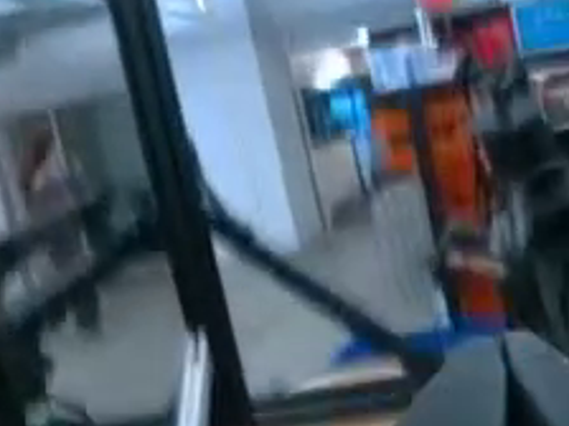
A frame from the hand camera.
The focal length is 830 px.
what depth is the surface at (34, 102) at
Looks like 500.1cm.
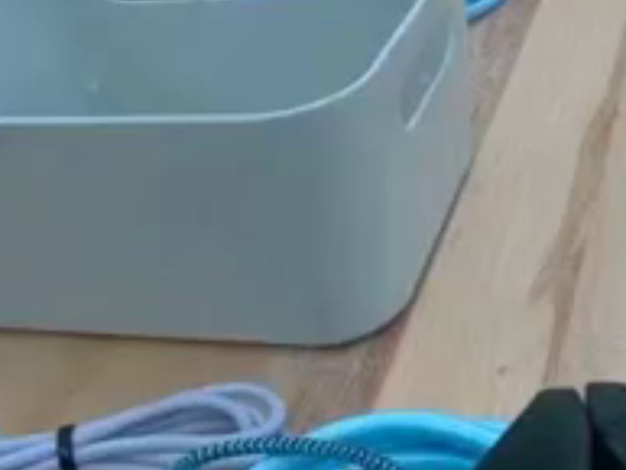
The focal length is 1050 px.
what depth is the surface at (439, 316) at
Looks like 31.1cm.
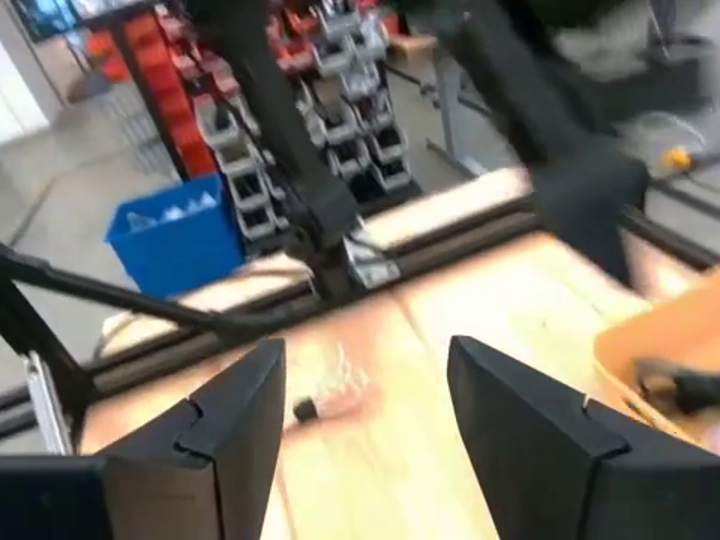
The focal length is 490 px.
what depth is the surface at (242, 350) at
Looks like 62.4cm.
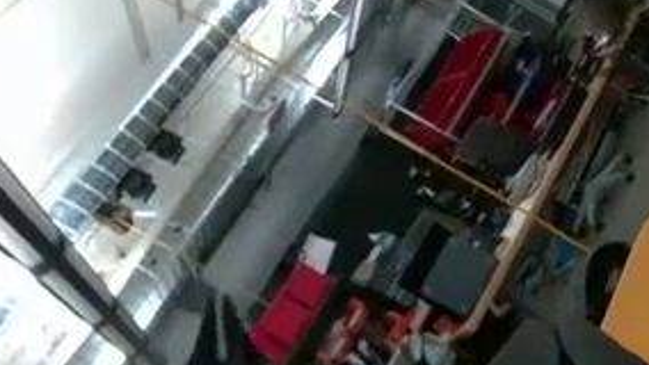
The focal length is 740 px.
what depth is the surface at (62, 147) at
Looks like 455.2cm.
